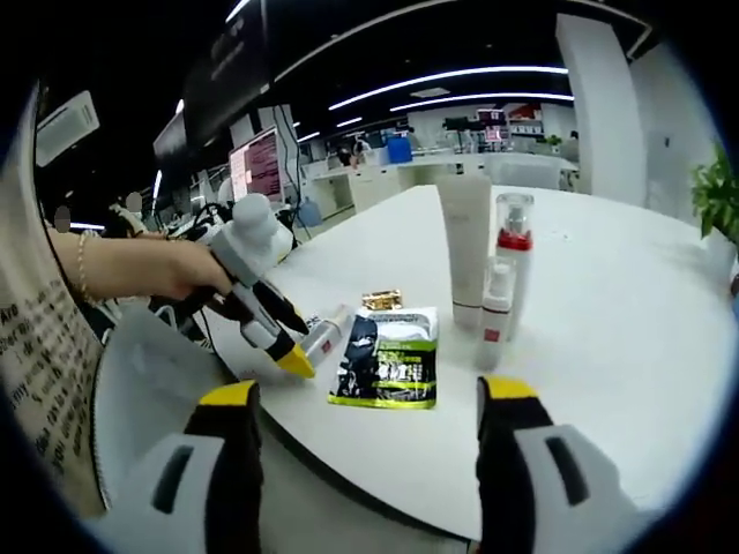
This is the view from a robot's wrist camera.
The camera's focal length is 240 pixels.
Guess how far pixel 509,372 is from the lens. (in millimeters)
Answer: approx. 212 millimetres
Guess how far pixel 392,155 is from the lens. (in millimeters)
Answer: approx. 2719 millimetres
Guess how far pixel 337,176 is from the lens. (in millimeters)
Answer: approx. 3156 millimetres
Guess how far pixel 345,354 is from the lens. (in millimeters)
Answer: approx. 292 millimetres
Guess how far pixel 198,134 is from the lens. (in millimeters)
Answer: approx. 584 millimetres
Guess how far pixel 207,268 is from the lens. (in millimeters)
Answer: approx. 193 millimetres
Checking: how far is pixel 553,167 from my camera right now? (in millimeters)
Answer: approx. 816 millimetres
